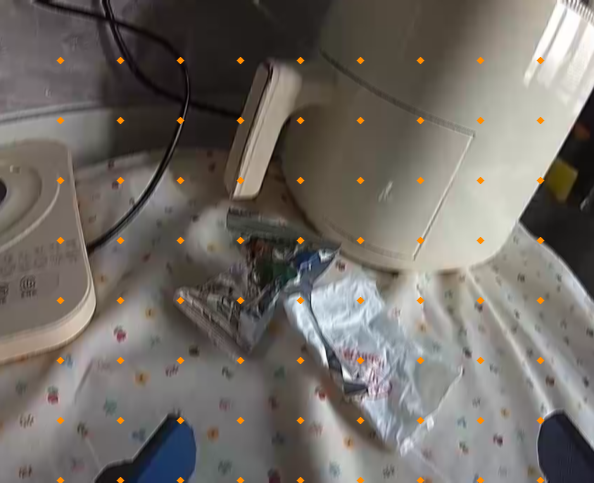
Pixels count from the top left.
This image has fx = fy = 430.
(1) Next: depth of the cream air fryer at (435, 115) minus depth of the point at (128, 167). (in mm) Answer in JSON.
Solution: {"result_mm": -100}
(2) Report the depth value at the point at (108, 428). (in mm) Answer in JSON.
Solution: {"result_mm": 192}
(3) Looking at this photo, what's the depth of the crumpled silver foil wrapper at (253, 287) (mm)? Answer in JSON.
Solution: {"result_mm": 252}
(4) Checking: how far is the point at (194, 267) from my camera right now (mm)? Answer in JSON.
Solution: {"result_mm": 295}
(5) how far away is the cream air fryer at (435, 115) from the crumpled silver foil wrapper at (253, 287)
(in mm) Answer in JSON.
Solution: {"result_mm": 156}
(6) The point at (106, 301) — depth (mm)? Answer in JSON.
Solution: {"result_mm": 250}
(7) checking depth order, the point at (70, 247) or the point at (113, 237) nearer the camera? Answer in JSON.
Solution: {"result": "point at (70, 247)"}
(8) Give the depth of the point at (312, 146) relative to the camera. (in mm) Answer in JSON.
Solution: {"result_mm": 338}
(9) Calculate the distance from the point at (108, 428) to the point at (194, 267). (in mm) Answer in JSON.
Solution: {"result_mm": 130}
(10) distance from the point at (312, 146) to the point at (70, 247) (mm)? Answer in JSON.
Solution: {"result_mm": 195}
